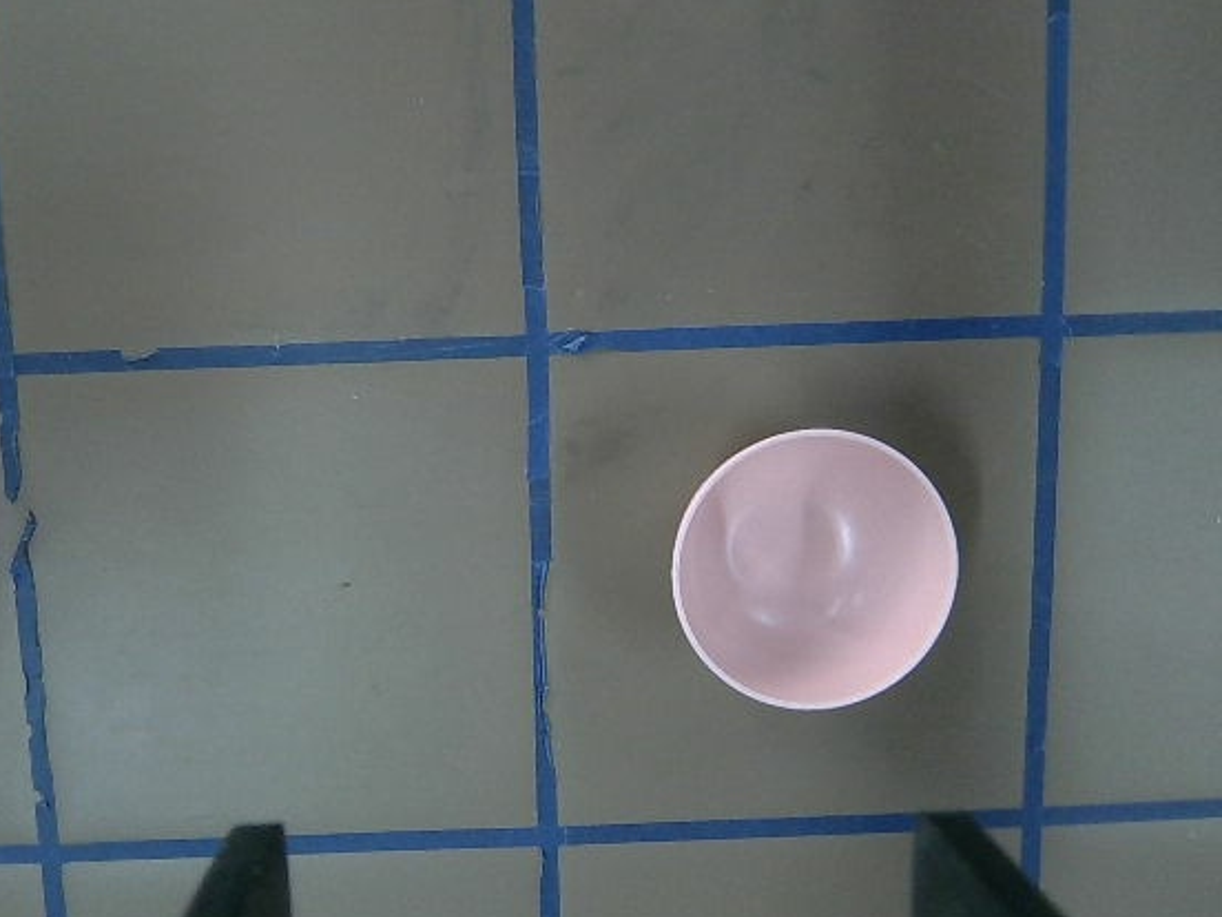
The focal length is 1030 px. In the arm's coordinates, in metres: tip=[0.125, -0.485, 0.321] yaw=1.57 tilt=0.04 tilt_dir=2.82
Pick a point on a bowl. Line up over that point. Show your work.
Bowl: pixel (813, 568)
Going straight down, the gripper lands at: (542, 552)
Gap right in the image ~ 0.125 m
Gap up in the image ~ -0.010 m
Image right, in the arm's axes = (cos(yaw), sin(yaw)) = (cos(1.57), sin(1.57)) = (0.001, 1.000)
Image up, in the arm's axes = (-sin(yaw), cos(yaw)) = (-1.000, 0.001)
Move = gap right * image right + gap up * image up = 0.125 * (0.001, 1.000) + (-0.010) * (-1.000, 0.001) = (0.010, 0.125) m
Target = tip + move = (0.125, -0.485) + (0.010, 0.125) = (0.135, -0.360) m
Distance to move = sqrt(0.010**2 + 0.125**2) = 0.125 m
Lined up before the move (within 0.02 m)? 0.125 >= 0.02, so no
